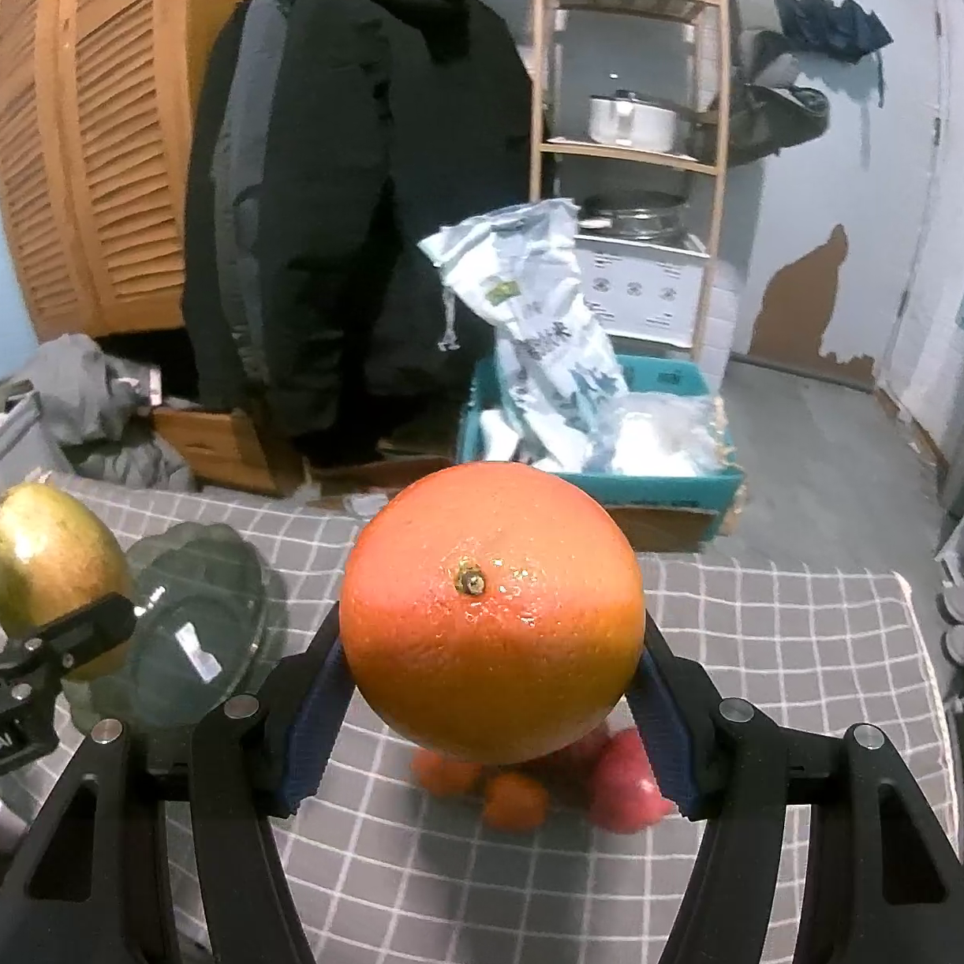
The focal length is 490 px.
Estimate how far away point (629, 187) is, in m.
0.827
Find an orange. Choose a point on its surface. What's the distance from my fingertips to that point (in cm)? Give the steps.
Where the fingertips would meet: pixel (492, 625), depth ≈ 12.9 cm
Orange: pixel (493, 612), depth ≈ 8.0 cm
Forward = object depth − fingertip depth = 8.0 − 12.9 = -4.9 cm
Right of the fingertips ≈ 0.0 cm
Down from the fingertips ≈ -1.6 cm
Distance = √(forward² + right² + down²) = √((-4.9)² + 0.0² + (-1.6)²) = 5.2 cm
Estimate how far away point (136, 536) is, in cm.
46.7
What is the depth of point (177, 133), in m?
0.487
